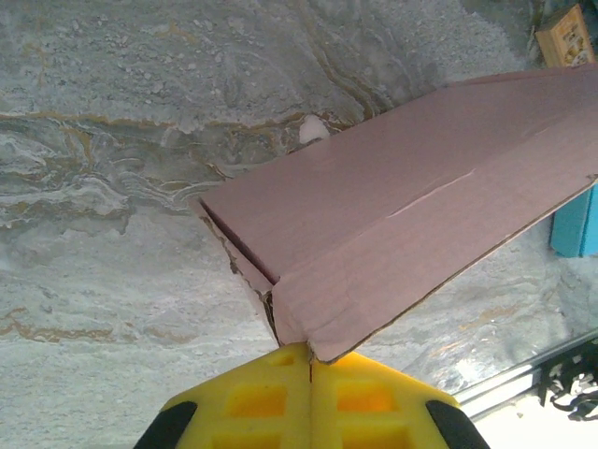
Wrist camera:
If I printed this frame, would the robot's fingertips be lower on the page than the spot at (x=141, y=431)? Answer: no
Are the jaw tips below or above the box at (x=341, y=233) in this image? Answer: below
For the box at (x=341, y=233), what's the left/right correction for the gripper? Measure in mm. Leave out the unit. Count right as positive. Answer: 11
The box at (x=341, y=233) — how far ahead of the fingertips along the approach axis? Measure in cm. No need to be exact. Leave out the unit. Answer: 5
